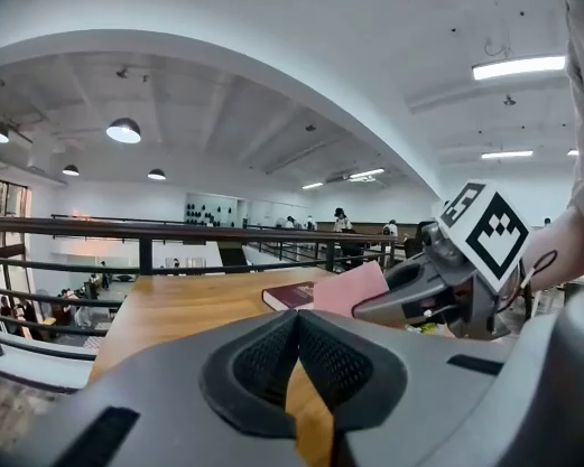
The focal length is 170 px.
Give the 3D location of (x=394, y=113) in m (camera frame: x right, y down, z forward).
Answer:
(1.514, -1.788, 1.957)

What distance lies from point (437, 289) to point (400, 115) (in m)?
3.220

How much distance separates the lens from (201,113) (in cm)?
308.3

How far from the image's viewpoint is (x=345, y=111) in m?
1.286

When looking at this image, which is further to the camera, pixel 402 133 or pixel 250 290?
pixel 402 133

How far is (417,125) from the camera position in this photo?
99.55 inches

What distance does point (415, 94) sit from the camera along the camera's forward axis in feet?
6.446

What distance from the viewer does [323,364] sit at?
0.077 m

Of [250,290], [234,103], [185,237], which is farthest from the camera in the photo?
[234,103]

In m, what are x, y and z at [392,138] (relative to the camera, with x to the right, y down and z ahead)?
(1.337, -1.266, 1.859)

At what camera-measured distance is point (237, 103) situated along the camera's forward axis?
287.3 centimetres

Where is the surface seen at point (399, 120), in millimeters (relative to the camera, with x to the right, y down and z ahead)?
(1681, -1774, 2068)

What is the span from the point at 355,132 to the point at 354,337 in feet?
6.612

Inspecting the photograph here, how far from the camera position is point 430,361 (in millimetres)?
41

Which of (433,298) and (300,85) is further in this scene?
(300,85)

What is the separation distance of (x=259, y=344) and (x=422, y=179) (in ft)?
12.329

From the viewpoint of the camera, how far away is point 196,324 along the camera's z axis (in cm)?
36.5

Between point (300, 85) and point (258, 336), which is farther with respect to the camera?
point (300, 85)

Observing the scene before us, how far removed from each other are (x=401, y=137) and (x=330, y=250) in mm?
2185

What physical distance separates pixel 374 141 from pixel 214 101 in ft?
10.497

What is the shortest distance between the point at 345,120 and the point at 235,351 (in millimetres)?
1845

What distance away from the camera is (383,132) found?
1711 millimetres

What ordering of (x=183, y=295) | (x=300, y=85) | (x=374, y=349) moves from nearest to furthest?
(x=374, y=349) → (x=183, y=295) → (x=300, y=85)
